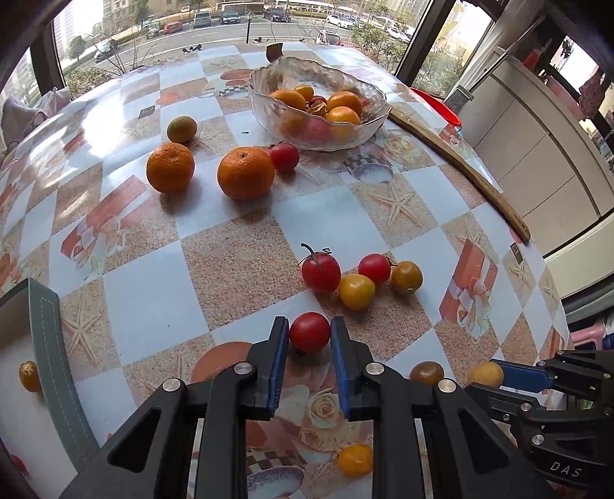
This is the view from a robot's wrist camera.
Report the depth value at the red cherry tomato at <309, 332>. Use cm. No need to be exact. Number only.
11
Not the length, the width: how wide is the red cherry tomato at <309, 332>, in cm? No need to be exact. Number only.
2
